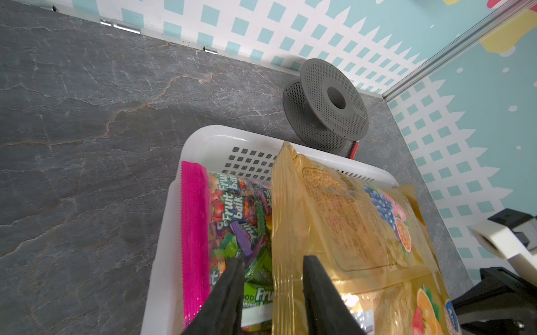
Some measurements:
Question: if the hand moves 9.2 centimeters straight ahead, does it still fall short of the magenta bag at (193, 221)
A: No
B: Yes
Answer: A: No

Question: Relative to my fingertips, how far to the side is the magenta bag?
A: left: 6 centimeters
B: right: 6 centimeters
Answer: A: left: 6 centimeters

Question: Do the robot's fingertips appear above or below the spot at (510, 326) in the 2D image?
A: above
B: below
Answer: A: above

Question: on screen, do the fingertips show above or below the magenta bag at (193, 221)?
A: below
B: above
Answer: A: below

